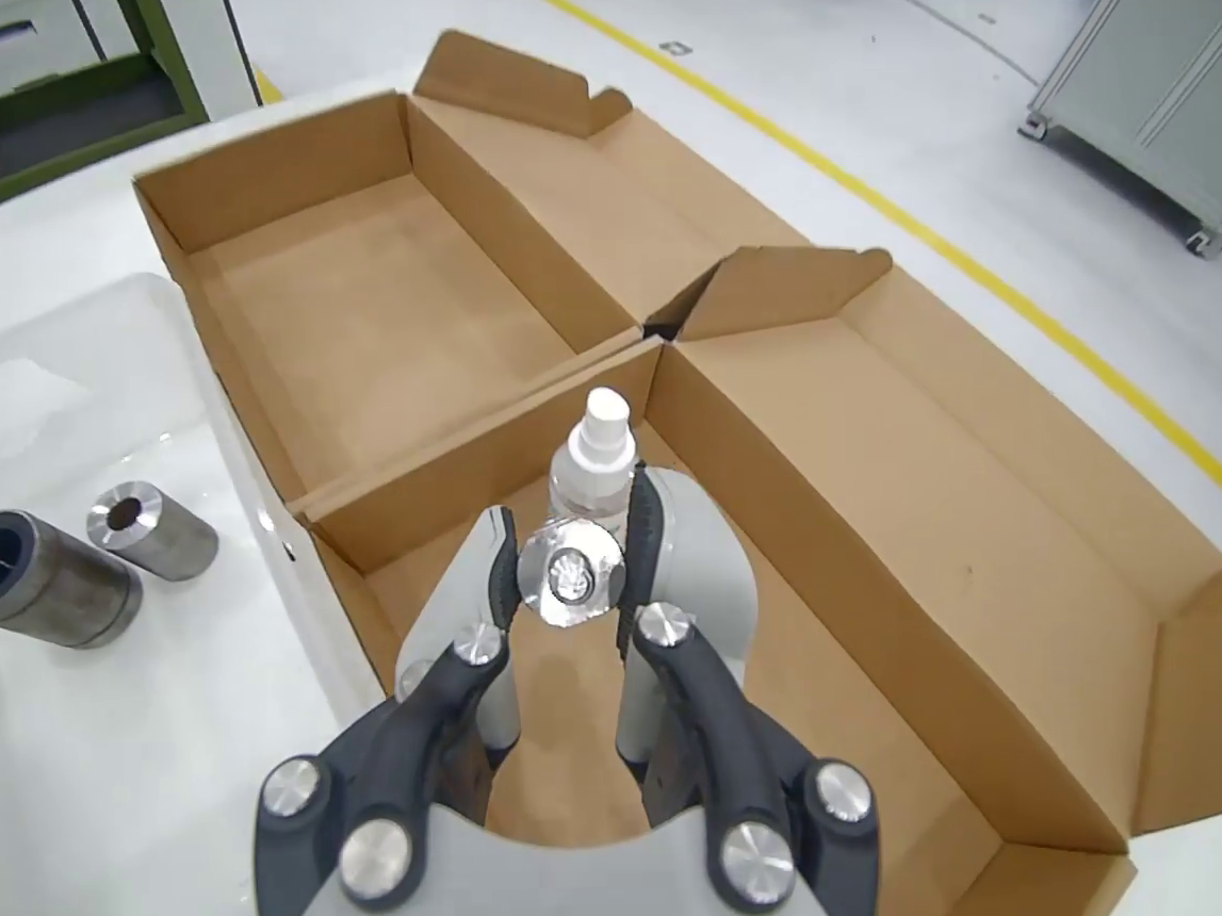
To centre the small steel cylinder near x=135, y=520 by extending the frame, which side should I extend, left or right?
A) left
B) right
Answer: A
Suppose a coordinate system puts the small steel cylinder near x=135, y=520 at a higher x than the bottle near x=595, y=465. Toward which image side, right or left, does x increase?
A) right
B) left
Answer: B
